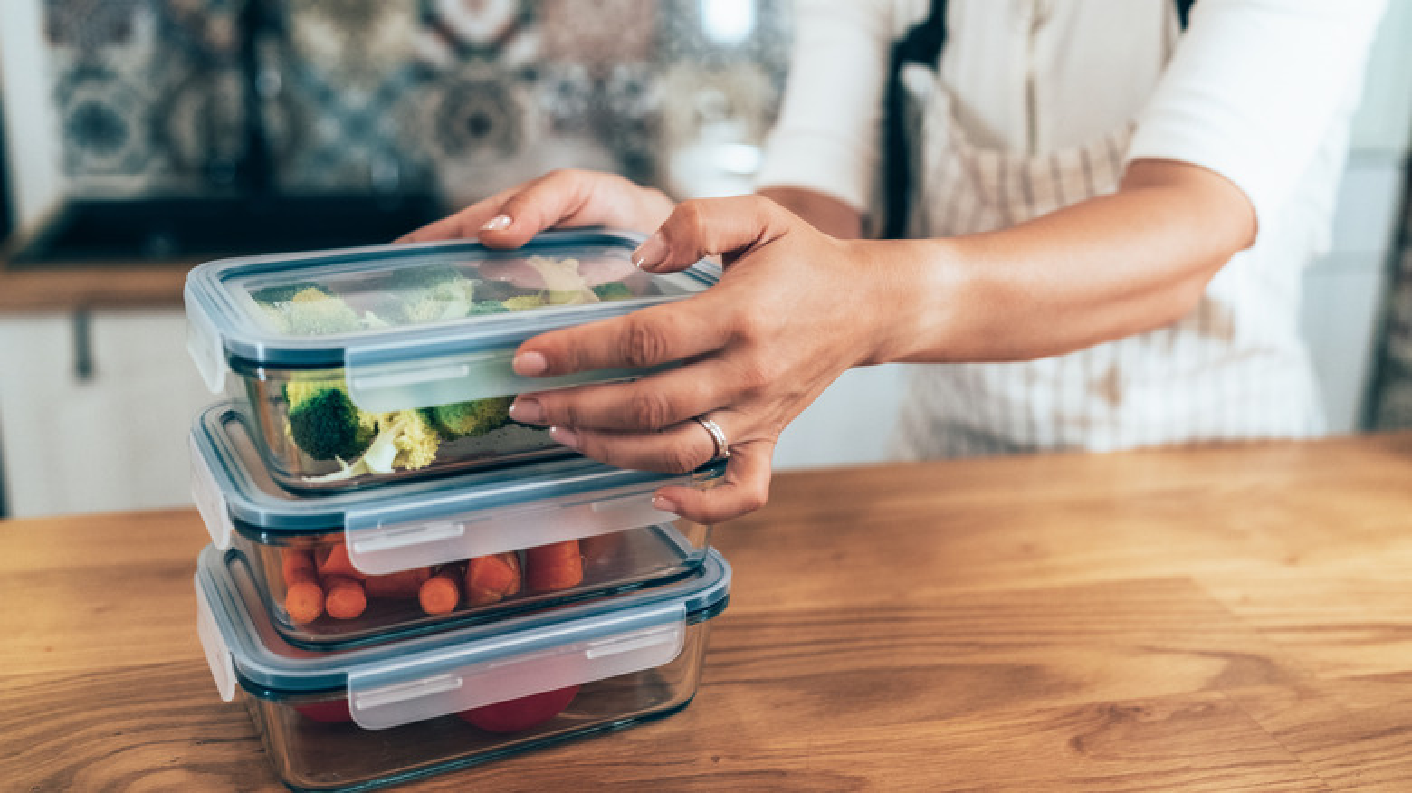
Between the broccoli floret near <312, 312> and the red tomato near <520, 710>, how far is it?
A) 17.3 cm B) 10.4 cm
A)
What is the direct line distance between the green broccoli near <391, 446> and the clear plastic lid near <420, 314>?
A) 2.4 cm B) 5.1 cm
B)
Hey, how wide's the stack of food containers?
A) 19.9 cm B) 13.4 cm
A)
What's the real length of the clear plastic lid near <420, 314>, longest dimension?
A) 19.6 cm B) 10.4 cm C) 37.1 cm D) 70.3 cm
A)
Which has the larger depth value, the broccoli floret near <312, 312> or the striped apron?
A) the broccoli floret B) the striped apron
B)
